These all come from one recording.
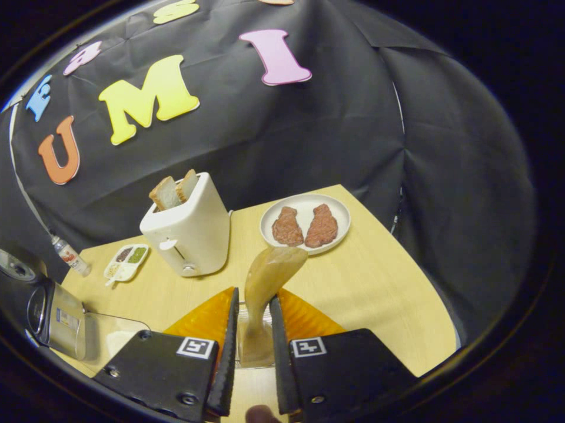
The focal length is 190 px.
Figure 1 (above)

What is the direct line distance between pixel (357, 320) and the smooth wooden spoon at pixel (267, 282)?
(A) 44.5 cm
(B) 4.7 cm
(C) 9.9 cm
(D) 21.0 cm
(D) 21.0 cm
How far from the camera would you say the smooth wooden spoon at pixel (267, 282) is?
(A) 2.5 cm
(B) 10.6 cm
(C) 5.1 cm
(B) 10.6 cm
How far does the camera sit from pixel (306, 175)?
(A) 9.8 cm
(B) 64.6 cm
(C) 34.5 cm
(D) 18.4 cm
(B) 64.6 cm
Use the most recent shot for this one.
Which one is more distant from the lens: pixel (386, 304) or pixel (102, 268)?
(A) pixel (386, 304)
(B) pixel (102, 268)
(B) pixel (102, 268)
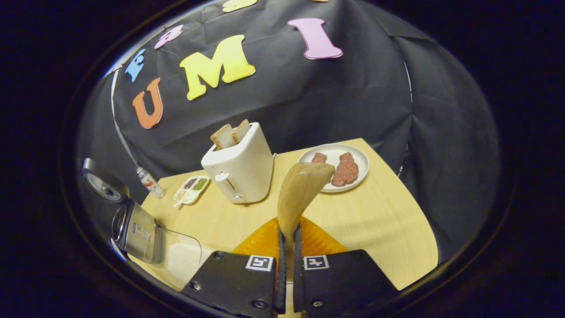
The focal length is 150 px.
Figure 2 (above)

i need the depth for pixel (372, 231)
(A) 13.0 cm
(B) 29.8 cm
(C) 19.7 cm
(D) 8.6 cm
(C) 19.7 cm
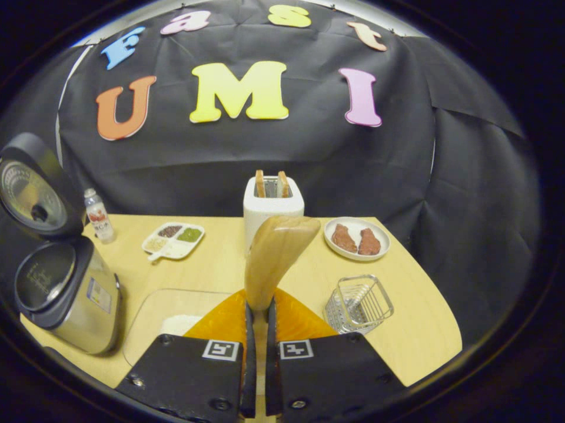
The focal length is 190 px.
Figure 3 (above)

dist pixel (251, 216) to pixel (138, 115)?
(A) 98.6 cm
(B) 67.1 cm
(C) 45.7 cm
(B) 67.1 cm
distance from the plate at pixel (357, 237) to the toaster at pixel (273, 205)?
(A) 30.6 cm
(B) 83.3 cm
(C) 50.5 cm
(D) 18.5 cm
(A) 30.6 cm
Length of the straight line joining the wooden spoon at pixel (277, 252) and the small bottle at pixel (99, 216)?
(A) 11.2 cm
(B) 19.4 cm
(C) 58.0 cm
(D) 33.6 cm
(C) 58.0 cm
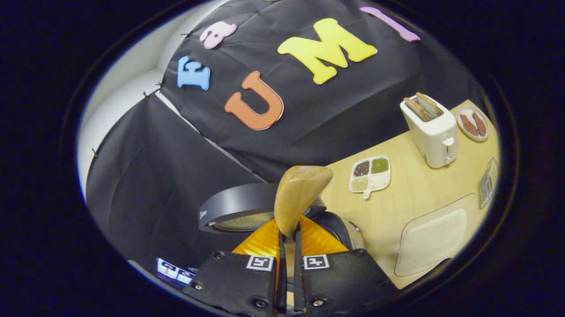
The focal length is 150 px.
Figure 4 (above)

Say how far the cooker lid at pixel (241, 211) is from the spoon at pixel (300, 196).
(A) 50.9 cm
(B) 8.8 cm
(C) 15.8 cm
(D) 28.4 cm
(B) 8.8 cm
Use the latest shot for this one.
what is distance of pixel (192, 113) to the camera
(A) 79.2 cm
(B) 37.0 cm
(A) 79.2 cm
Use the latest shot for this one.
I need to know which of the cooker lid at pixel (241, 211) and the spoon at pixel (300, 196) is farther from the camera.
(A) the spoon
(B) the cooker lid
(B) the cooker lid
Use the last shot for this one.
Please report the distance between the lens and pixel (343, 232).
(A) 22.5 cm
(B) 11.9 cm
(A) 22.5 cm
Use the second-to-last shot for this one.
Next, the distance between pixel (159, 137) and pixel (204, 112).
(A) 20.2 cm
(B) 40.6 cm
(A) 20.2 cm
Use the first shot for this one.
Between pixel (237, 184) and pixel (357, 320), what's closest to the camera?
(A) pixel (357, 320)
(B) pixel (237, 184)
(A) pixel (357, 320)
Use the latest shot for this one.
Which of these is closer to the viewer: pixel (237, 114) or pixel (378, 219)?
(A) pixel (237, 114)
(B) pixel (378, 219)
(B) pixel (378, 219)
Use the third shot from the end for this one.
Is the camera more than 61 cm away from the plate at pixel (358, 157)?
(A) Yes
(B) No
(B) No
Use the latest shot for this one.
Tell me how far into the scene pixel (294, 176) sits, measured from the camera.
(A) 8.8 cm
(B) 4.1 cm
(A) 8.8 cm
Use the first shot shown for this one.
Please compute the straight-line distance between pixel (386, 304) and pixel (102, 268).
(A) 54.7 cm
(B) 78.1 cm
(B) 78.1 cm
